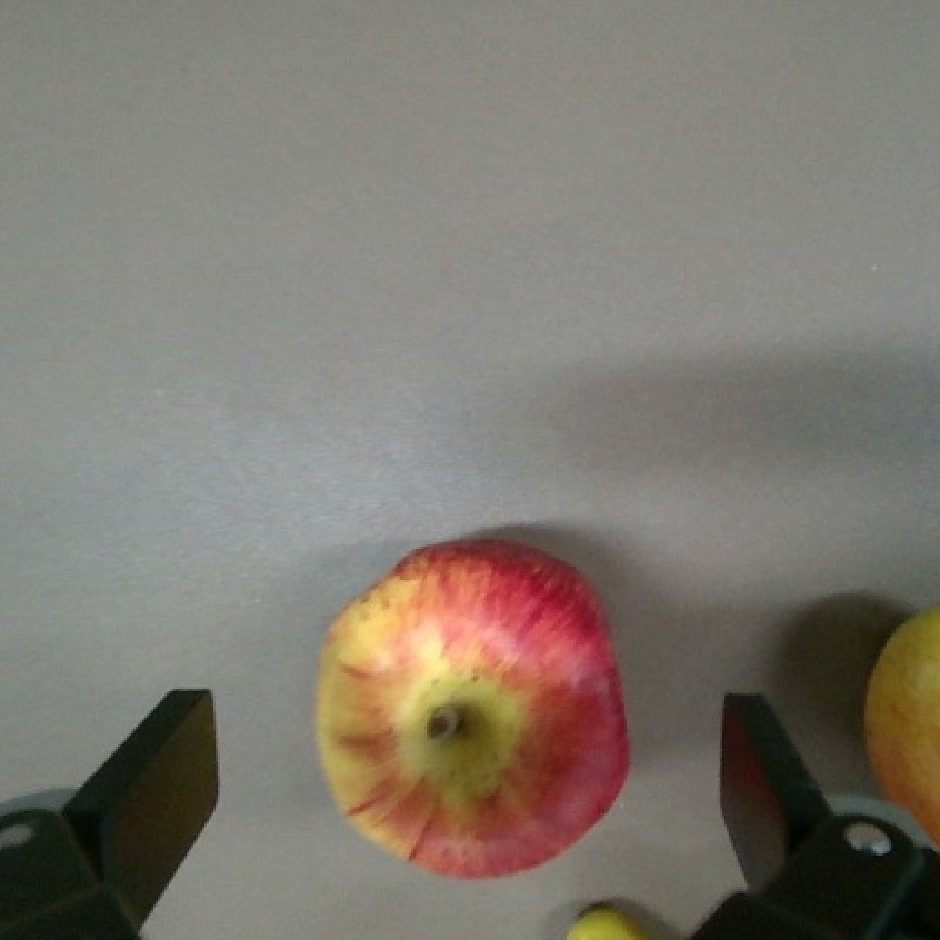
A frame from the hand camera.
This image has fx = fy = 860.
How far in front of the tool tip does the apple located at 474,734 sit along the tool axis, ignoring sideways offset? 1.0 centimetres
